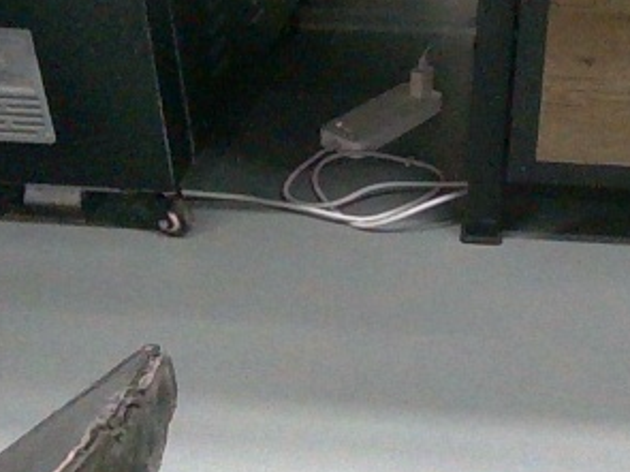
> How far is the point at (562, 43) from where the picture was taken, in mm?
871 millimeters.
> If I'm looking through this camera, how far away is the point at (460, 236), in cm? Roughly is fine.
104 centimeters.
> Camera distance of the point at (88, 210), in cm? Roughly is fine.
112 centimeters.
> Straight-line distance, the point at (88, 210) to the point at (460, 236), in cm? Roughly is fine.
47 centimeters.
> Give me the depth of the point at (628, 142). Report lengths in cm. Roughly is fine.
92 centimeters.
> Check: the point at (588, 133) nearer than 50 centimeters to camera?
No.
